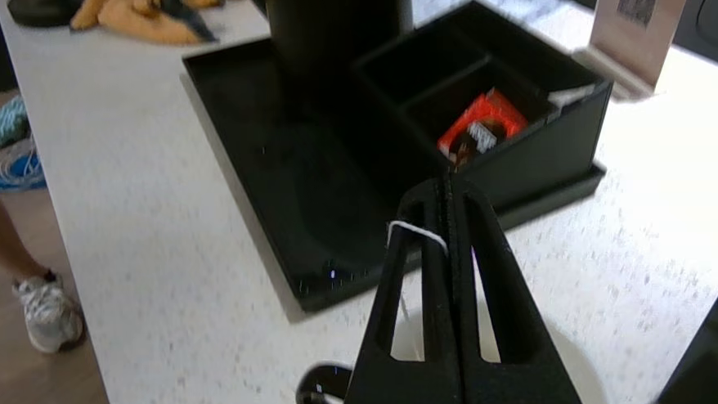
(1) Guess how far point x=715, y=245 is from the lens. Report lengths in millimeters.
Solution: around 336 mm
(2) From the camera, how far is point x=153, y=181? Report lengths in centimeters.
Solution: around 45.0 cm
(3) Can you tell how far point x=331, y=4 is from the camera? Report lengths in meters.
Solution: around 0.416 m
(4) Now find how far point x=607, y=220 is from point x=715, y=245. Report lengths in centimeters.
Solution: around 7.2 cm
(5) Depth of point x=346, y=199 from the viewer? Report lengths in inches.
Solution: around 15.8 in
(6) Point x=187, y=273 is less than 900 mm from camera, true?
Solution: yes
